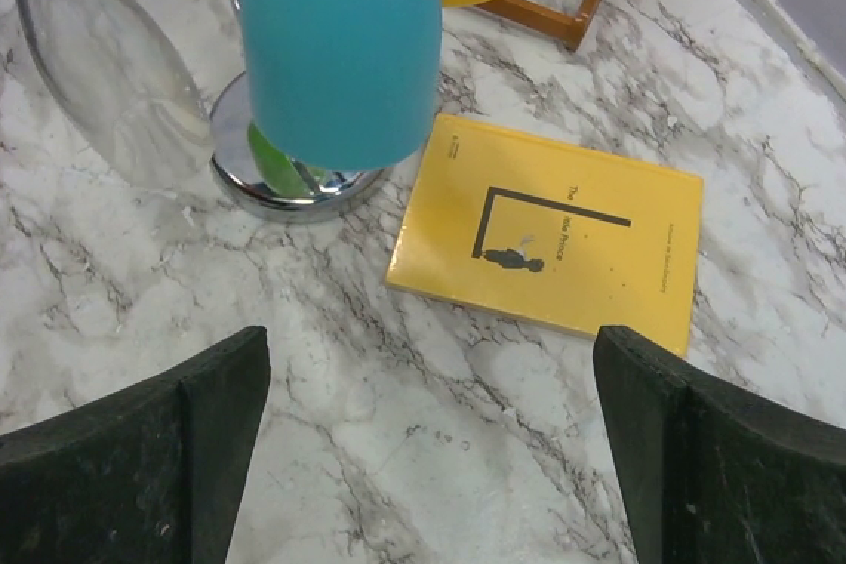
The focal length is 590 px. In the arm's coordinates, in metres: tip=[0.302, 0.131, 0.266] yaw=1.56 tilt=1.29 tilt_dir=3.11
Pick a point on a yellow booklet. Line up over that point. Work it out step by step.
Yellow booklet: pixel (537, 228)
Going straight down, the gripper lands at: (417, 446)
Offset right in the image ≈ 0.085 m
Offset up in the image ≈ 0.151 m
Image right, in the arm's axes = (cos(yaw), sin(yaw)) = (cos(1.56), sin(1.56)) = (0.011, 1.000)
Image up, in the arm's axes = (-sin(yaw), cos(yaw)) = (-1.000, 0.011)
Move = offset right · image right + offset up · image up = 0.085 · (0.011, 1.000) + 0.151 · (-1.000, 0.011) = (-0.150, 0.087) m
New position = tip + move = (0.302, 0.131) + (-0.150, 0.087) = (0.152, 0.218) m
Length of the move = √((-0.150)² + 0.087²) = 0.173 m
Lined up already (within 0.02 m)? 0.173 ≥ 0.02, so no
